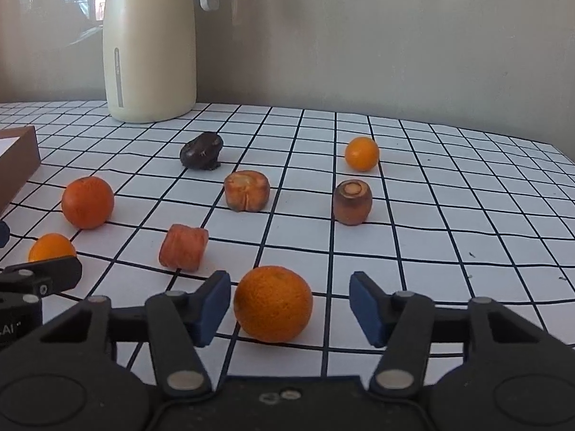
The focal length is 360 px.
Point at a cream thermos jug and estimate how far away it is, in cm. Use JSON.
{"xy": [150, 55], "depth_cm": 39.4}
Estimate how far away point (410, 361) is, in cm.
6.2
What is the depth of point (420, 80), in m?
0.499
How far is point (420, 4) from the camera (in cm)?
44.3
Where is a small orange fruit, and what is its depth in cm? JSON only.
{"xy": [272, 298], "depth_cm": 15.8}
